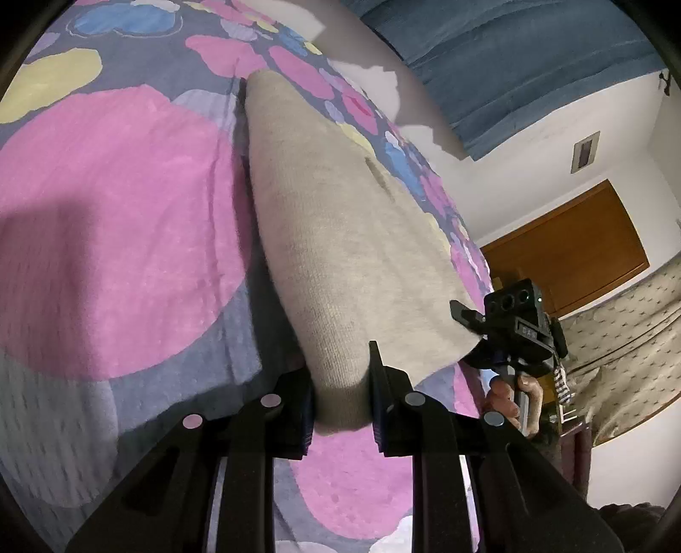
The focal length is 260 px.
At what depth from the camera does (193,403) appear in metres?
0.07

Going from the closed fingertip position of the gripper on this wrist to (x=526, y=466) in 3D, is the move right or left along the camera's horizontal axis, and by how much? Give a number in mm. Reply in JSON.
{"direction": "right", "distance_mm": 49}

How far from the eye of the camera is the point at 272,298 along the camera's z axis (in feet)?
0.39

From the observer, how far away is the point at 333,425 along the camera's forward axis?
8.9 cm

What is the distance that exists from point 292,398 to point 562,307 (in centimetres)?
227.1

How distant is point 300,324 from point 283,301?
0.01 meters

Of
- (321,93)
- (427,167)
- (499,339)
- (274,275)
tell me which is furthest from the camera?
(427,167)

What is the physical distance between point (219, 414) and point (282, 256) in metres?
0.07

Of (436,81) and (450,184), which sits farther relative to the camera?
(450,184)

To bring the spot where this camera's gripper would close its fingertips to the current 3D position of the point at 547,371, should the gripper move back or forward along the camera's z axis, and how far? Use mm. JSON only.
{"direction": "forward", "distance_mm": 86}

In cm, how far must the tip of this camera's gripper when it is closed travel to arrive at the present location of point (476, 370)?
24.3

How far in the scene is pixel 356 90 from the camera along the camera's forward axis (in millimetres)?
511

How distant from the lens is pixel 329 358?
9.2 cm

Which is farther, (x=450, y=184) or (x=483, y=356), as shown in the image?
(x=450, y=184)

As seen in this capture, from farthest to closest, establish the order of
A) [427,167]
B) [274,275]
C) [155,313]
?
[427,167], [274,275], [155,313]

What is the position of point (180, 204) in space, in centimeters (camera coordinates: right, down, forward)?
(-7.5, -3.7, 10.0)

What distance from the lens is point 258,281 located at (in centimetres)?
11.5

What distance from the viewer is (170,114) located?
109 mm

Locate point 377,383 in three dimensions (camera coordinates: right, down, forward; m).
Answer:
(0.012, 0.034, 0.087)

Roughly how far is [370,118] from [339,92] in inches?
3.62

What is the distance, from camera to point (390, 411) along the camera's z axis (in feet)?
0.24

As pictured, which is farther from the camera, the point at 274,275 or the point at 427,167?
the point at 427,167

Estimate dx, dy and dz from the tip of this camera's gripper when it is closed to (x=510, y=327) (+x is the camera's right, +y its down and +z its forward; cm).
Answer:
(15.1, 0.4, 6.9)

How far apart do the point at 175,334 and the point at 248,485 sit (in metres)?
0.06

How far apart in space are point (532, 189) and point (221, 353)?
1.98m

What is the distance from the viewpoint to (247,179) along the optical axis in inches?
5.31

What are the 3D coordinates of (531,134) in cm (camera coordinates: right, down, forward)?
(90.9, -72.6, 86.1)
